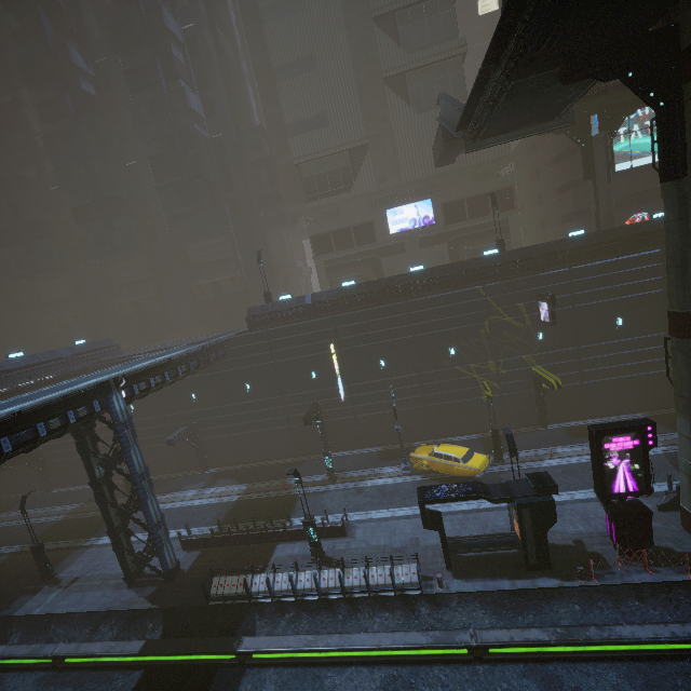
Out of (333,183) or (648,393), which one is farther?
(333,183)

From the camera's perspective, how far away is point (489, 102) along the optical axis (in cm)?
1516

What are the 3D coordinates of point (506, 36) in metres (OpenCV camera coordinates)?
(5.44, -10.42, 11.64)

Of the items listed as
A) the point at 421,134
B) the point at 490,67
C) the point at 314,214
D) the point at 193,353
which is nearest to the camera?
the point at 490,67

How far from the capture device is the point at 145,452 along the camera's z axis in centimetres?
3369

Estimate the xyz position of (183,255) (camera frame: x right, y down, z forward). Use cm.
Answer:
(-2099, -1164, 4462)

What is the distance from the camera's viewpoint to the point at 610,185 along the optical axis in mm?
26469

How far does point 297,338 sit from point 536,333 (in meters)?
19.0

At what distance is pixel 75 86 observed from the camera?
4044 centimetres

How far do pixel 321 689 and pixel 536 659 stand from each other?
8.30 meters

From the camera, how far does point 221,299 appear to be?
44469mm

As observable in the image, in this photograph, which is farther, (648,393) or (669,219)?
(648,393)

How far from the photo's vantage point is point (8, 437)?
1310cm

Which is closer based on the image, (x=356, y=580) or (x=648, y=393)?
(x=356, y=580)

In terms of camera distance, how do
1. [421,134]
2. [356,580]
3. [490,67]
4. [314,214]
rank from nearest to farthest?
[490,67] → [356,580] → [421,134] → [314,214]

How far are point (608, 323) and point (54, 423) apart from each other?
113 ft

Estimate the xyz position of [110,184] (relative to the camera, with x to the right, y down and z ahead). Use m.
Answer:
(-28.57, -19.64, 42.03)

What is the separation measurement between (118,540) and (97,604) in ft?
11.1

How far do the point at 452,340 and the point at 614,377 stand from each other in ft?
40.4

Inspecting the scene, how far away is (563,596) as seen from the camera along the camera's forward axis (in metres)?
14.3

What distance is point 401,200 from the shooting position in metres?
40.2

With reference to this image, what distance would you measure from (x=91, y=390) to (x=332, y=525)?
573 inches

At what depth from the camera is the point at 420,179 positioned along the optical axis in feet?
128
